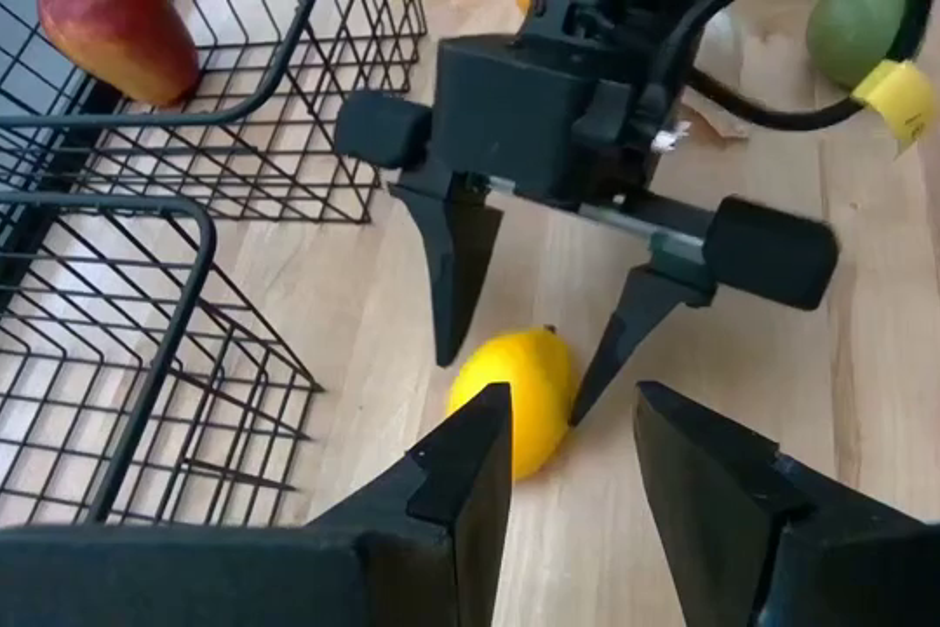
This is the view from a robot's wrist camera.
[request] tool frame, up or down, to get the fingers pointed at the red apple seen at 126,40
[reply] Shift up.
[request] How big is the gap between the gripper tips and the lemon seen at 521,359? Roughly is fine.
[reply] Estimated at 12 centimetres.
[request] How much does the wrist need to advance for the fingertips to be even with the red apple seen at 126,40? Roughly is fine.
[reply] Roughly 30 centimetres ahead of the tips.
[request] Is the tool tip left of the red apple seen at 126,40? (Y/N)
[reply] N
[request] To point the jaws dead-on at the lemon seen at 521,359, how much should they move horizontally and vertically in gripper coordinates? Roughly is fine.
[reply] Move 1 centimetre to the left and 4 centimetres down.
